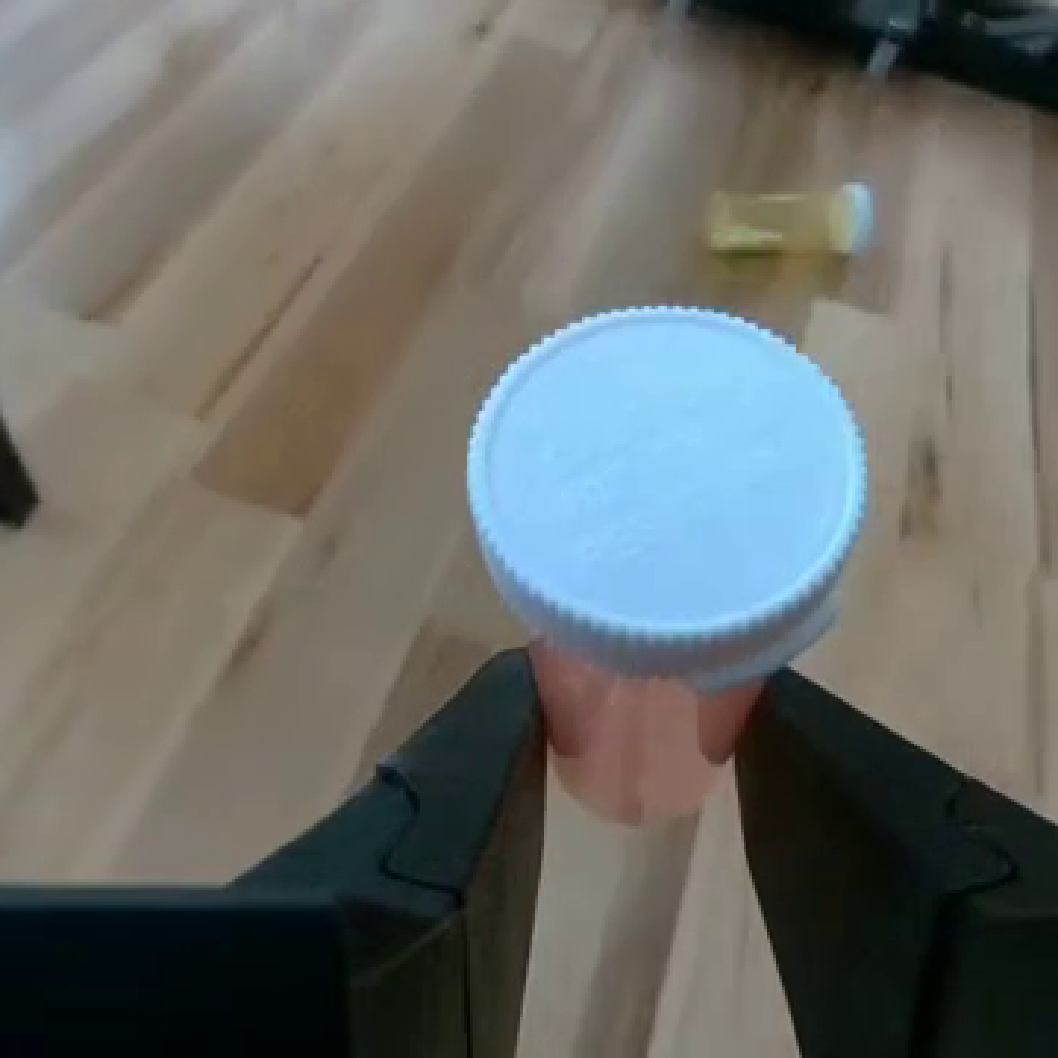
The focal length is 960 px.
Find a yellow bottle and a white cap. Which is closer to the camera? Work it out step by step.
Yellow bottle: at (818, 221), depth ~ 37.4 cm
White cap: at (668, 471), depth ~ 6.7 cm
Depths: 6.7 < 37.4
Closer: white cap
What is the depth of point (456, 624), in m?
0.26
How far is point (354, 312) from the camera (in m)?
0.32
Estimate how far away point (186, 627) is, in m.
0.25
